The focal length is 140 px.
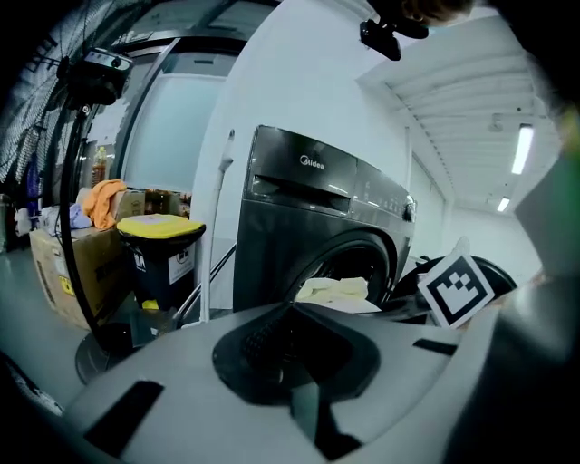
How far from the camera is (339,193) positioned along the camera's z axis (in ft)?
0.81

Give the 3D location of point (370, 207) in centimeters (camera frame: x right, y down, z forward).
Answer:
(18.0, -6.0, 27.5)

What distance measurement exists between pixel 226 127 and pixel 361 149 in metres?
1.20

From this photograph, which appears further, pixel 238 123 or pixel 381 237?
pixel 238 123

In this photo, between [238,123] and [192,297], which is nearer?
[192,297]

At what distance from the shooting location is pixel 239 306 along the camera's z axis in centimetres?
24.6

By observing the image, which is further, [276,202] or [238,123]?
[238,123]

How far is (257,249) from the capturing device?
0.746 feet

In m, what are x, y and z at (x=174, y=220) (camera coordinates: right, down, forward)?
(-0.639, -0.079, 0.633)

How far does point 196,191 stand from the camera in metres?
0.76

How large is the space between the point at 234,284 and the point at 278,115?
1.14 meters

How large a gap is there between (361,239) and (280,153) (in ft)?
0.85

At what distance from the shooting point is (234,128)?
75.1cm

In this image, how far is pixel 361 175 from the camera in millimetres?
255

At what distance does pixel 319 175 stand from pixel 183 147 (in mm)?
1368

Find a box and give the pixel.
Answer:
(55, 263)

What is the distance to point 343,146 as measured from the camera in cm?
105.4

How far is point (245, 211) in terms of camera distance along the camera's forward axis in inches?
8.21
